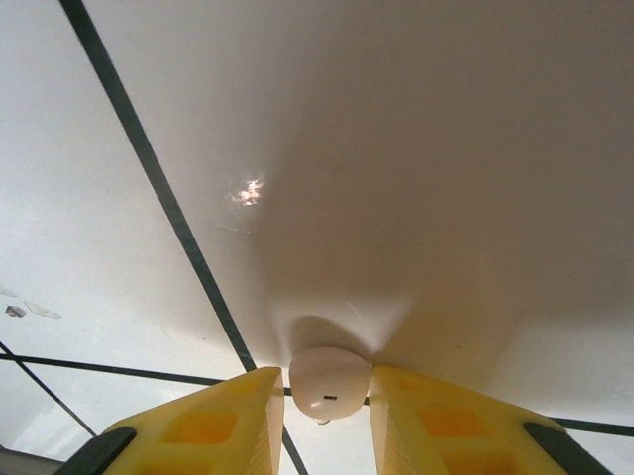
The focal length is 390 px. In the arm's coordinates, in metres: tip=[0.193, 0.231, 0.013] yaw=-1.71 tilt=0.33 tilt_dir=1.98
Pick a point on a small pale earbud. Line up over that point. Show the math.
Small pale earbud: at (332, 391)
Spot straight below the gripper: (325, 385)
Gap right in the image: about 0.003 m
Gap up in the image: about 0.006 m
Image right, in the arm's axes = (cos(yaw), sin(yaw)) = (cos(-1.71), sin(-1.71)) = (-0.139, -0.990)
Image up, in the arm's axes = (-sin(yaw), cos(yaw)) = (0.990, -0.139)
Move = gap right * image right + gap up * image up = 0.003 * (-0.139, -0.990) + 0.006 * (0.990, -0.139) = (0.006, -0.004) m
Goal = tip + move = (0.193, 0.231) + (0.006, -0.004) = (0.199, 0.227) m
Distance to move = sqrt(0.006^2 + (-0.004)^2) = 0.007 m
Lined up before the move (within 0.02 m)? 0.007 < 0.02, so yes
